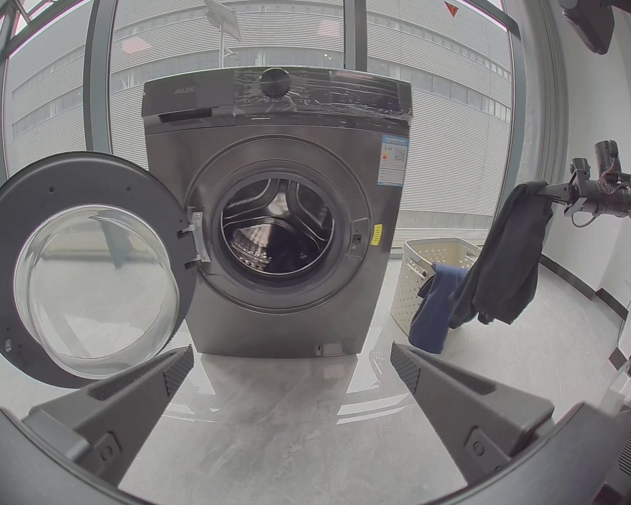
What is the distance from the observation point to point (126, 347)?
0.28 m

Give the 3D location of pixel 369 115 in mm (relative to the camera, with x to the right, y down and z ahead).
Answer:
(116, -275, 377)

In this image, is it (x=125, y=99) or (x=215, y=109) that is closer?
(x=215, y=109)

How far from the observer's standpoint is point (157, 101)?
0.29 m

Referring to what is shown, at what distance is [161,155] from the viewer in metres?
0.35

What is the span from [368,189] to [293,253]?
0.31 m

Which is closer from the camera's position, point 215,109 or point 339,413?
point 215,109

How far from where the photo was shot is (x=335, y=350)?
70.5 centimetres

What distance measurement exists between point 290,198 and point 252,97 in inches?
14.01

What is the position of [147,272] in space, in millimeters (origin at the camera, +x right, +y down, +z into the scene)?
(-289, 38, 299)

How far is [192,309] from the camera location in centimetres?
54.7

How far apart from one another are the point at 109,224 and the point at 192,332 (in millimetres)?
476

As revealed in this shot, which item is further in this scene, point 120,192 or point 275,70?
point 275,70

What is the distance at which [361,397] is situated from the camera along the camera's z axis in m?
0.59

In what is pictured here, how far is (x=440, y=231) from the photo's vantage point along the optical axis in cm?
151.8

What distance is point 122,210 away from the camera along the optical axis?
26.4 centimetres

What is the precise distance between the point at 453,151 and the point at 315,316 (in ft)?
4.69

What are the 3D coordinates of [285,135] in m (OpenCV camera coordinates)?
(-0.055, -0.232, 0.381)

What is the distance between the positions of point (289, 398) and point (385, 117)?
779 millimetres

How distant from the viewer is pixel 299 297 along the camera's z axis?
575 millimetres

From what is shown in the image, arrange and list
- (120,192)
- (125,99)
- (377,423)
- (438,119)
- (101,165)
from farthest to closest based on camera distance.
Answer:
(438,119)
(125,99)
(377,423)
(120,192)
(101,165)

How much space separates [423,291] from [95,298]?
85.0cm

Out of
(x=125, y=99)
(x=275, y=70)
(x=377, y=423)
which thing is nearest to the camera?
(x=275, y=70)
